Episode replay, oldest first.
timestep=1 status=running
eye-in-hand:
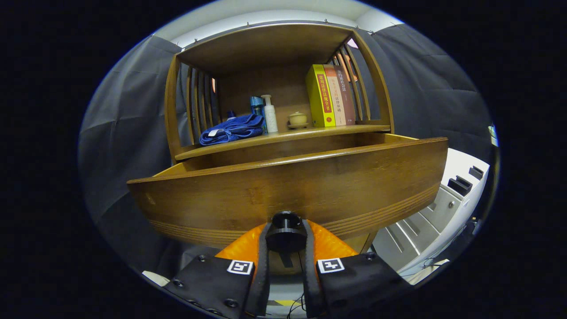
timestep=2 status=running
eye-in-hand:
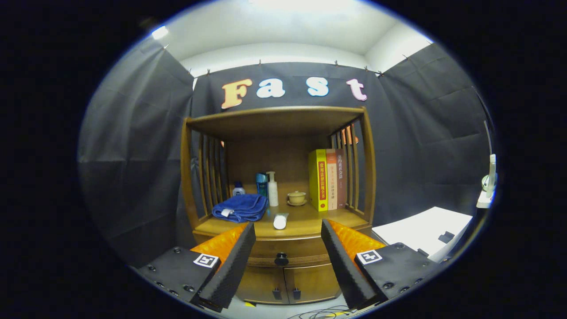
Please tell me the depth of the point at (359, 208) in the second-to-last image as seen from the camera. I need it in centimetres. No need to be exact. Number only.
15
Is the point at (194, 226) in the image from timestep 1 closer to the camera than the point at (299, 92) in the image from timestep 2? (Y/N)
Y
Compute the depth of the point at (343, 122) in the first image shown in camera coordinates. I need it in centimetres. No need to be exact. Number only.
46
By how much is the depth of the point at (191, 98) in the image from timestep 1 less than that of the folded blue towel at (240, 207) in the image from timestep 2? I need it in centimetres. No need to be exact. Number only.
13
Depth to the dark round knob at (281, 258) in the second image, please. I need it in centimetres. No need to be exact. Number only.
33
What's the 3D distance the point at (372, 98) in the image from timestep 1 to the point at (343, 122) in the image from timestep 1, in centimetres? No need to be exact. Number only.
65
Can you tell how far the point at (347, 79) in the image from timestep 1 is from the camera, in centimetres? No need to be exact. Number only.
41
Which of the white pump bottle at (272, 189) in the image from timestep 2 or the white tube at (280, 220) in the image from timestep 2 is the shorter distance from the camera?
white tube
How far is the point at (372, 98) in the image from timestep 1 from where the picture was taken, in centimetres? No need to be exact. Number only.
80
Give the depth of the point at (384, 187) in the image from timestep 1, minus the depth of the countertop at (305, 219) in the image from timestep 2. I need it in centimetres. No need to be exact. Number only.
-33
